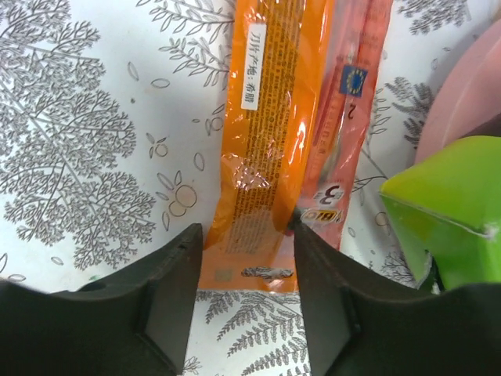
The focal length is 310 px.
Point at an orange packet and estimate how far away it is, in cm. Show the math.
Pixel: (280, 37)
Opposite edges: (223, 138), (309, 149)
Apparent size = sqrt((309 - 223)^2 + (149 - 138)^2) = 87 px
True size ≈ 3.5 cm
Depth = focal length * true size / apparent size = 310 * 3.5 / 87 = 12.5 cm
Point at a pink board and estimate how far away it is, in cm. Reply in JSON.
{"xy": [468, 98], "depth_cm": 13.4}
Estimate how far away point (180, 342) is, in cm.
10.0
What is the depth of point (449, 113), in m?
0.14
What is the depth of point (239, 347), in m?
0.17
